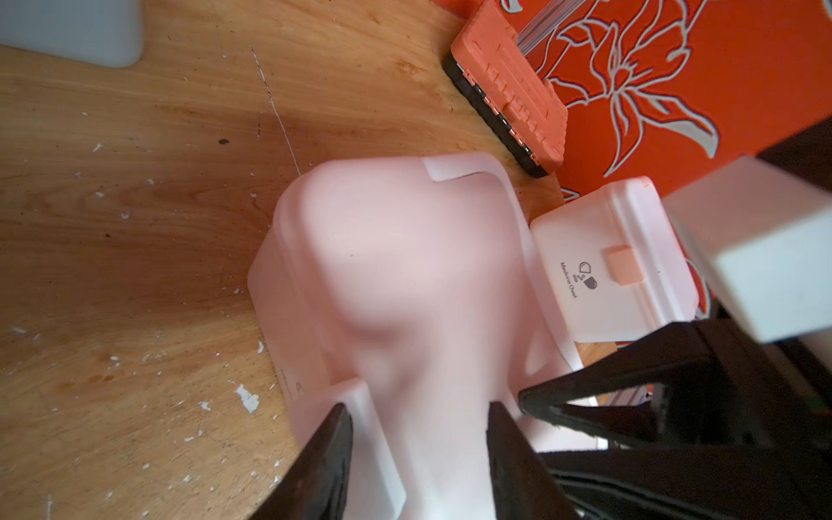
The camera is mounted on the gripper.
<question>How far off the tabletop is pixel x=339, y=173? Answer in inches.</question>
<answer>6.0</answer>
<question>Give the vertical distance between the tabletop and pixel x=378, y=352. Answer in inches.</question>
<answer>5.9</answer>
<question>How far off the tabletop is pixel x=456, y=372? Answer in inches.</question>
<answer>6.0</answer>
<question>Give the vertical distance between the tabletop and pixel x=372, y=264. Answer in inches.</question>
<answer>6.0</answer>
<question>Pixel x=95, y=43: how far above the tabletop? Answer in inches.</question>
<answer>0.8</answer>
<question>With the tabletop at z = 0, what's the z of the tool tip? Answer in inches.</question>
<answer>6.7</answer>
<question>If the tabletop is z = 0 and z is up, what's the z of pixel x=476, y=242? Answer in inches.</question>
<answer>6.2</answer>
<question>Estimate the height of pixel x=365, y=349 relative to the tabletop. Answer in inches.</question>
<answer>5.9</answer>
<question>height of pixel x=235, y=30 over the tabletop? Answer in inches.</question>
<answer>0.0</answer>
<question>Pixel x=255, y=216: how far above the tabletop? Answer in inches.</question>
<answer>0.0</answer>
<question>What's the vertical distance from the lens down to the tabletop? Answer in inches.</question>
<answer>10.1</answer>
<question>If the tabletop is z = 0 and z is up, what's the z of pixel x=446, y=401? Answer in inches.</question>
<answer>6.0</answer>
